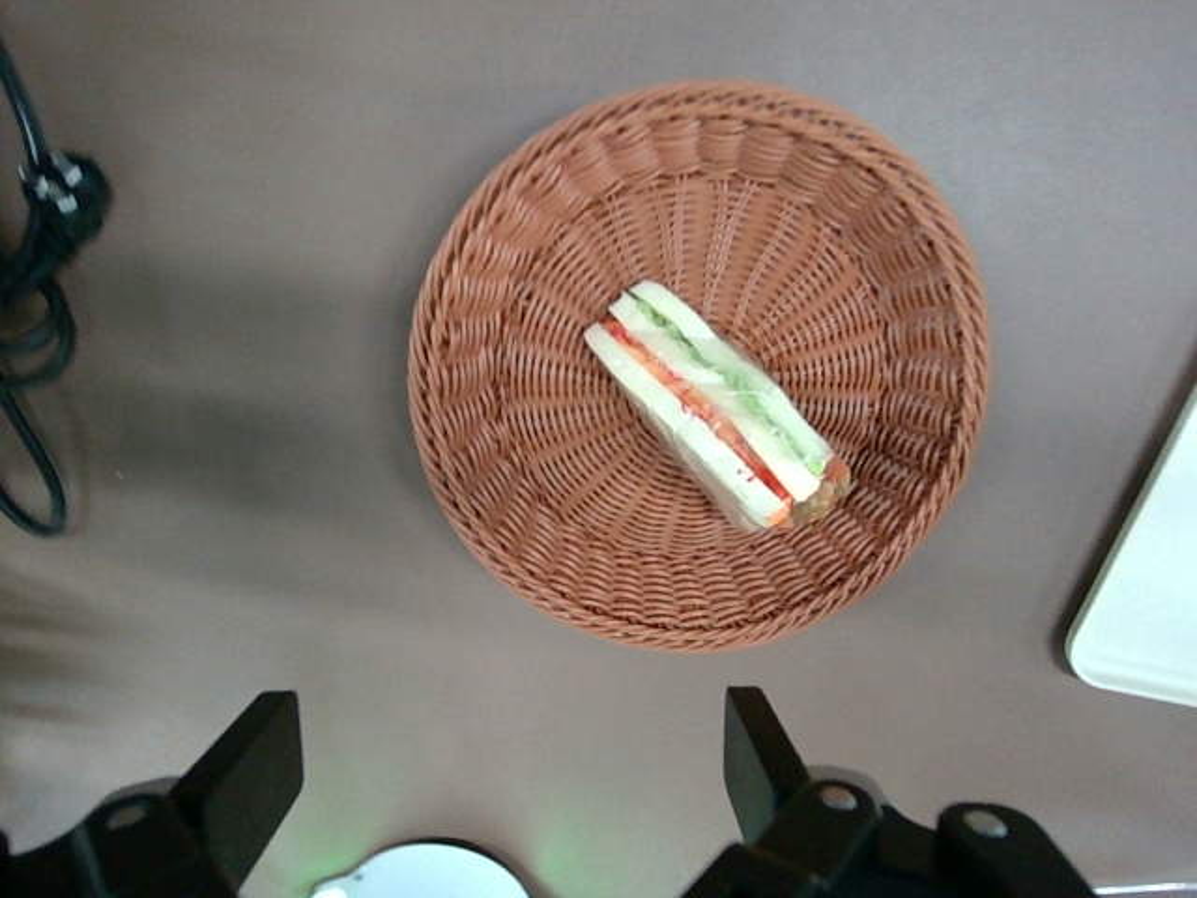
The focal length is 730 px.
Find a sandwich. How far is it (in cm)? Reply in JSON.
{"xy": [721, 406], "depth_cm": 33.4}
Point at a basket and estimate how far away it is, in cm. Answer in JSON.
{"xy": [543, 485], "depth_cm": 43.1}
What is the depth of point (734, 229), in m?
0.38
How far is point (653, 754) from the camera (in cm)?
51.3
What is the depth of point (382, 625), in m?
0.48
